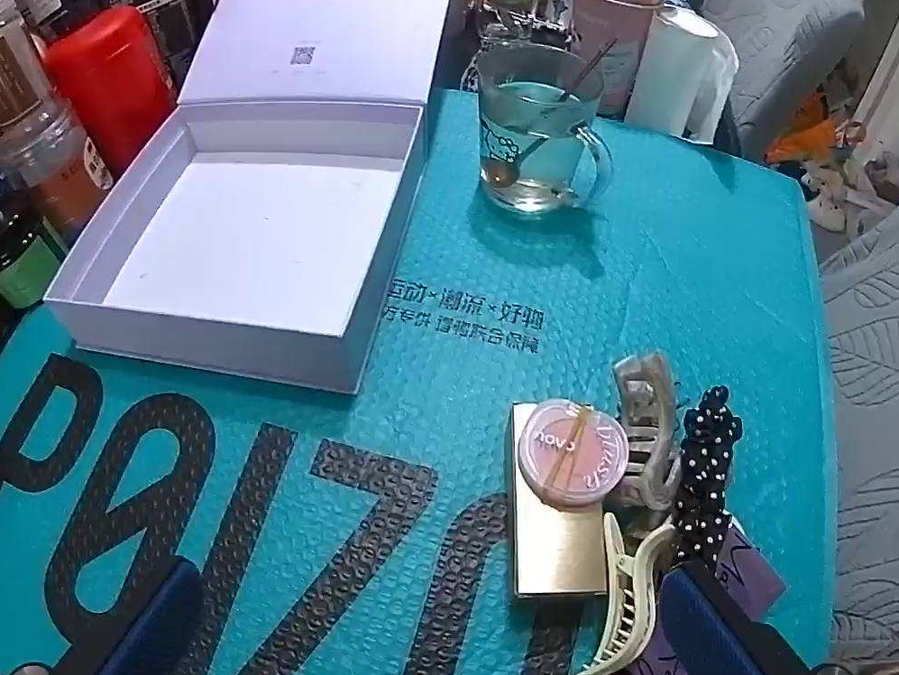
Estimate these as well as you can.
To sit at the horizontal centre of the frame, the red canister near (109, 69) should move right.
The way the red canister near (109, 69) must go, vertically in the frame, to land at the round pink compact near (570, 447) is down.
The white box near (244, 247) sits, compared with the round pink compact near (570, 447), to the left in the photo.
